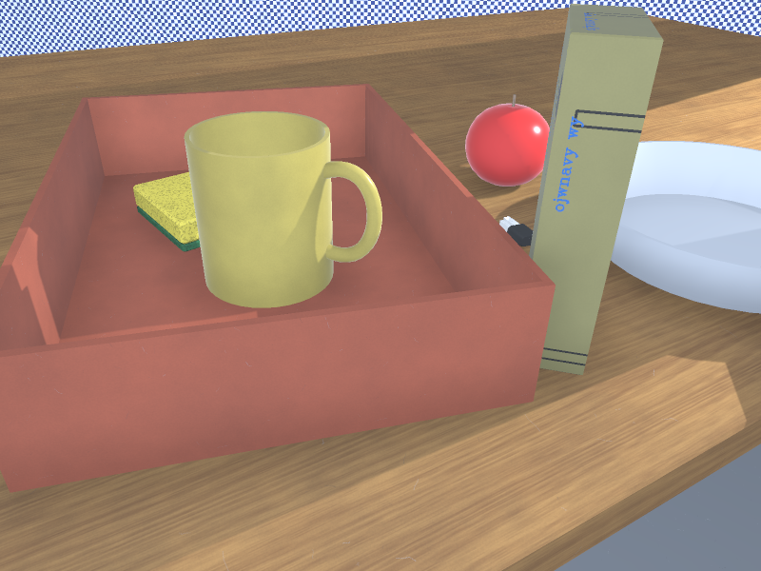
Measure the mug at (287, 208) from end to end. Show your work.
Real span ≈ 13.1 cm
Edges: (273, 112), (302, 301)
Span in pixels = √((302 − 273)² + (301 − 112)²) = 191 px
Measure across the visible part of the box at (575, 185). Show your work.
Real span ≈ 4.0 cm
Edges: (542, 180), (626, 193)
Span in pixels = √((626 − 542)² + (193 − 180)²) = 85 px
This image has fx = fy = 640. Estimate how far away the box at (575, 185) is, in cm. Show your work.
Depth = focal length × real span / span in pixels = 640 × 4.0 / 85 = 30.1 cm
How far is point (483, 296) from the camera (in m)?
0.299
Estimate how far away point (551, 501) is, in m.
0.290
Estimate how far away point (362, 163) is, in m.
0.635
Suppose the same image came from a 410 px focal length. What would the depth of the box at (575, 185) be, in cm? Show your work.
Depth = focal length × real span / span in pixels = 410 × 4.0 / 85 = 19.3 cm
